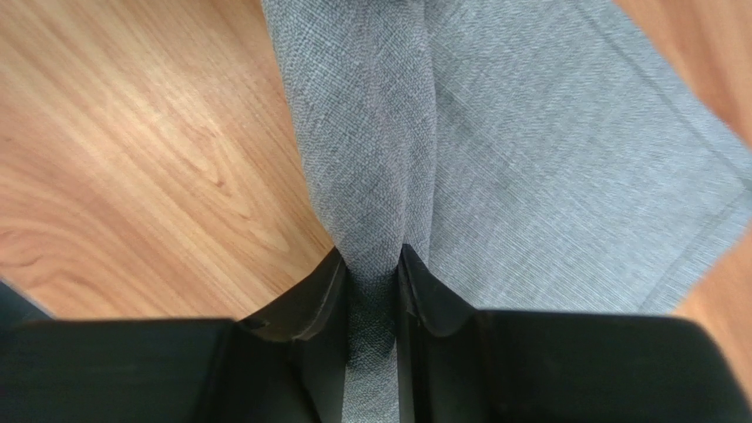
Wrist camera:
how much further forward from the jaw tips to the grey cloth located at <513, 145>
Answer in centimetres.
=> 3.4 centimetres.
Tell me whether the grey cloth located at <513, 145> is left or right of the end effector.
=> Right.
